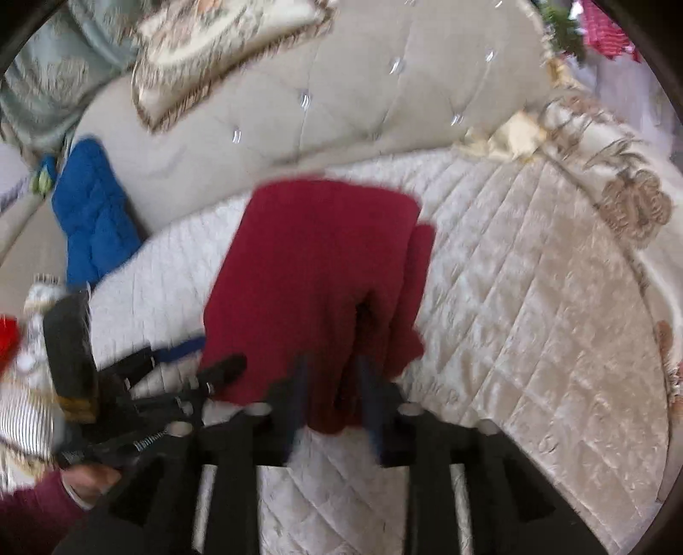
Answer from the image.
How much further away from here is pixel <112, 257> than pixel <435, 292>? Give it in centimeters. 35.7
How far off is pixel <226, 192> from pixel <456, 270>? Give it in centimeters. 50.4
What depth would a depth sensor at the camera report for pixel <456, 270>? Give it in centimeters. 22.4
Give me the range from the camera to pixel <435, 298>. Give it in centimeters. 21.5
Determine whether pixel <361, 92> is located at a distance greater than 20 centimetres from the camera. yes
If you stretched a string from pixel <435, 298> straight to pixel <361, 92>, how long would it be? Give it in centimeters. 34.2
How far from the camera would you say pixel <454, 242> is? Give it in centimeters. 24.2
